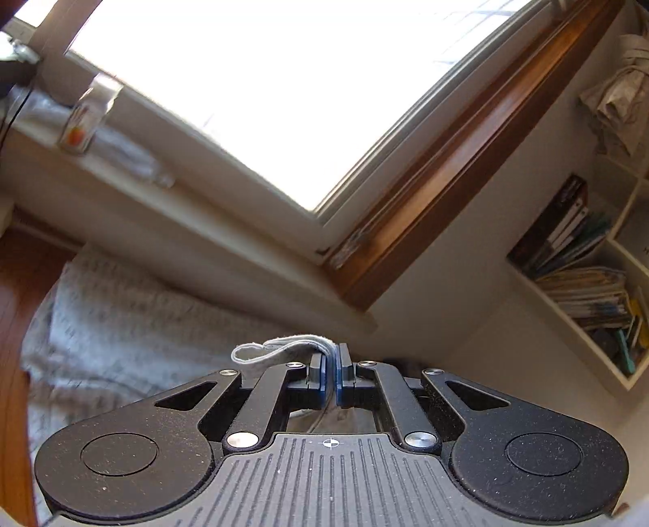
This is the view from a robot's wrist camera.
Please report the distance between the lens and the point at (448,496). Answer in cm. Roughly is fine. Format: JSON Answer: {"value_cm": 4}
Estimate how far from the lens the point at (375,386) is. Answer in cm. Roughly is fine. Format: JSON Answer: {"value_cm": 9}
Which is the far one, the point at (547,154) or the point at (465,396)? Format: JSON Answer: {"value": "point at (547,154)"}
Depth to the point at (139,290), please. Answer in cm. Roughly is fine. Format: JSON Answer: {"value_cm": 32}
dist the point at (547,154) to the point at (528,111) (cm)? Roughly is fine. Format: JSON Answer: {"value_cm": 20}
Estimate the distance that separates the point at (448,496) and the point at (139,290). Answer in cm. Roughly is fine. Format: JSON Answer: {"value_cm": 39}
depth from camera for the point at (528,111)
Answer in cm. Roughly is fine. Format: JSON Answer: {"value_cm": 47}
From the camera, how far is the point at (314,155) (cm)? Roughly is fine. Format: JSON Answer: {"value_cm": 52}
